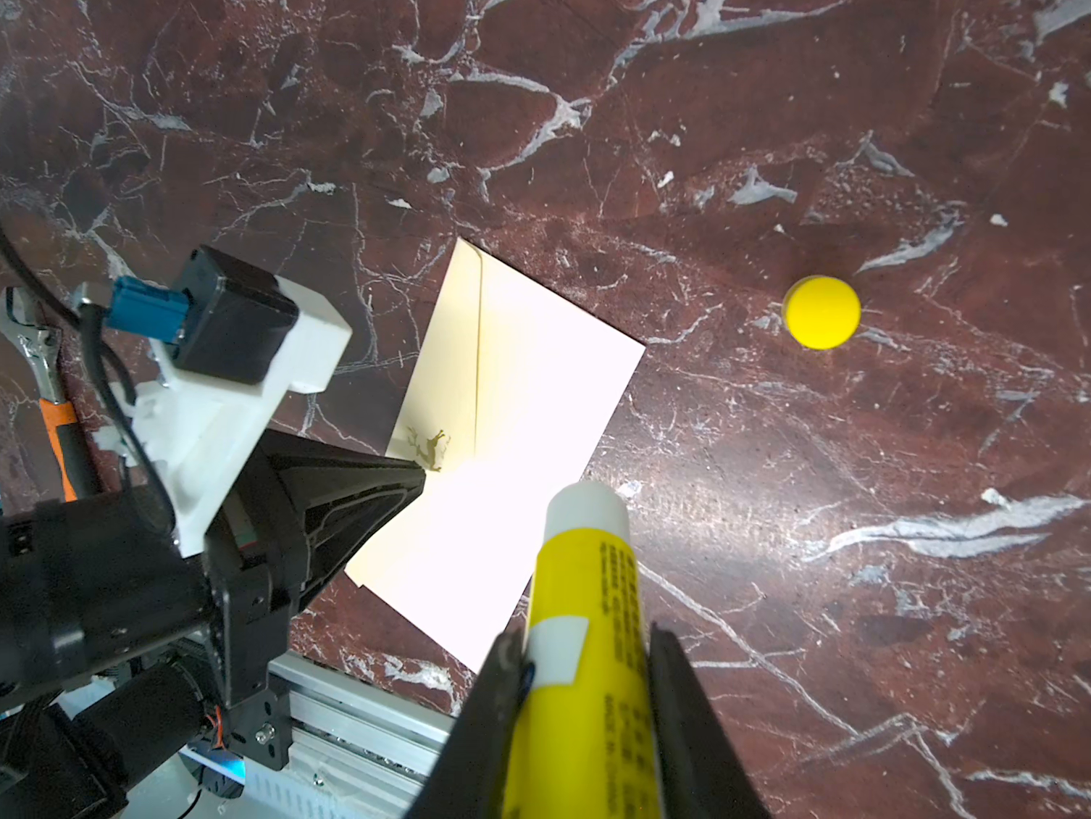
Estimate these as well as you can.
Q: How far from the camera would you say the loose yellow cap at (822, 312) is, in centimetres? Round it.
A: Close to 18 centimetres.
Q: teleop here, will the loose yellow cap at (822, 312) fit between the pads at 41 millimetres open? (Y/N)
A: Y
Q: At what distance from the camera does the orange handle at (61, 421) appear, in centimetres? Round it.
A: I'd estimate 39 centimetres.
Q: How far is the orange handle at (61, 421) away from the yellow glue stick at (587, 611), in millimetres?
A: 514 millimetres or so.
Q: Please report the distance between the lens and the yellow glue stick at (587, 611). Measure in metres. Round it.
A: 0.09 metres.
